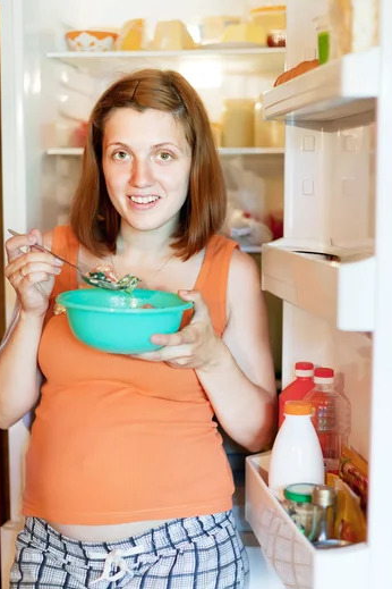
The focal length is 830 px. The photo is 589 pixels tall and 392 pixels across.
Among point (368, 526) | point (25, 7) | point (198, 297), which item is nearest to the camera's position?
point (368, 526)

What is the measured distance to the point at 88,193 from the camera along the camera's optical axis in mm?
1458

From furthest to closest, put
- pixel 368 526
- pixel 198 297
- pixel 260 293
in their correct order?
pixel 260 293
pixel 198 297
pixel 368 526

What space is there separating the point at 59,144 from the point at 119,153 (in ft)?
2.74

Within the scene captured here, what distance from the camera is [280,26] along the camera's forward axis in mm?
2061

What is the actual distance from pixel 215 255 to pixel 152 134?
231 millimetres

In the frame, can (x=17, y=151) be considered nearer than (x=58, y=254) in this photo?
No

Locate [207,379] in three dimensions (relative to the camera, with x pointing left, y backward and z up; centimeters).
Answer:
(-2, -129, -13)

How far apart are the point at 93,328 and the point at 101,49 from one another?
1160mm

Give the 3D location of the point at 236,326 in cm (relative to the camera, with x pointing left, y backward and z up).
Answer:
(-7, -138, -5)

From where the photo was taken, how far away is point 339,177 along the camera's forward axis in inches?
51.6

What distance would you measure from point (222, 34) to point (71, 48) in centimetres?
39

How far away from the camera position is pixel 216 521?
1.30m

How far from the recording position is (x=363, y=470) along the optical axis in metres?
1.16

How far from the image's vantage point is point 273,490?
1.22 metres

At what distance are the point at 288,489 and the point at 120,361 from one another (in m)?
0.34

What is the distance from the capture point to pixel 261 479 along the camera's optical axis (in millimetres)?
1293

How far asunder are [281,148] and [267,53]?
229 millimetres

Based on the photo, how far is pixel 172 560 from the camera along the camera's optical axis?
125 cm

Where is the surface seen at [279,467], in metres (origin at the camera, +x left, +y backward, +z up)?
(-0.12, -1.22, -0.25)

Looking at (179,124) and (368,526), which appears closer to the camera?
(368,526)

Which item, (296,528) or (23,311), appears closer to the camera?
(296,528)

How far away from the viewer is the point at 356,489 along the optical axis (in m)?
1.14
